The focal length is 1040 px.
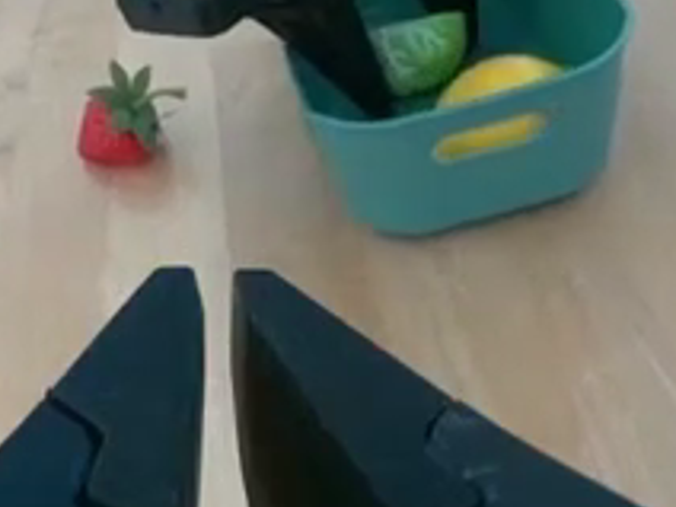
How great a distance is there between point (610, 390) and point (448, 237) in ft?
0.247

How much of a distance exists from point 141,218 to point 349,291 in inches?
3.65

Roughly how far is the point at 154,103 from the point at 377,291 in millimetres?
154

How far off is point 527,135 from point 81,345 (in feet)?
0.527

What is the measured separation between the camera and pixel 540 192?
344mm

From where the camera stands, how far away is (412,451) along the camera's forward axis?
71 mm

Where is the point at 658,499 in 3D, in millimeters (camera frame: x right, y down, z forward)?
(76, 59, 281)

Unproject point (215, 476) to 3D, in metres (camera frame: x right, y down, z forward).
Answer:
(-0.036, 0.064, 0.305)

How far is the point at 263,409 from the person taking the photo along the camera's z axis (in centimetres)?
9.3

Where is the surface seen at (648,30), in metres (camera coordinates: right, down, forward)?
(0.114, -0.085, 0.412)

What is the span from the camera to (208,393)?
0.325 m

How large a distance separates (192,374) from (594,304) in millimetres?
258

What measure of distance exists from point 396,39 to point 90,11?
0.199m

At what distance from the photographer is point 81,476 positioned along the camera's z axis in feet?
0.209

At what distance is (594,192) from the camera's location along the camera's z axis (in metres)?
0.358

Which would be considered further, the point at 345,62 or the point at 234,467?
the point at 345,62

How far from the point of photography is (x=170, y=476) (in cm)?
6.6

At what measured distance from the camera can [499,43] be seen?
0.418 m

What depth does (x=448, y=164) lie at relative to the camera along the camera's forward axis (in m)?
0.324
